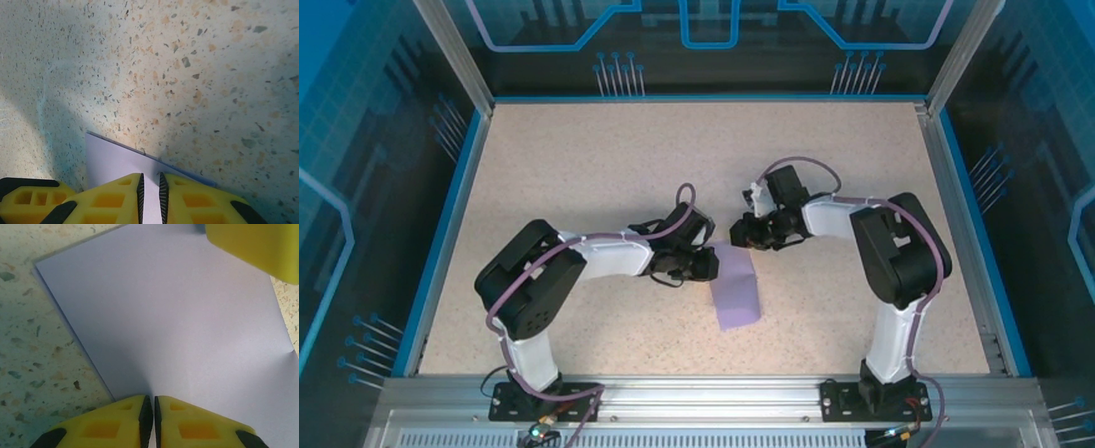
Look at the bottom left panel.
Input: left or right for the paper at 181,320
Output: right
Input: Along the line the hand is pointing, how far ahead of the fingertips does the paper at 181,320 lie, in millimeters? Leave out the unit.
Output: 18
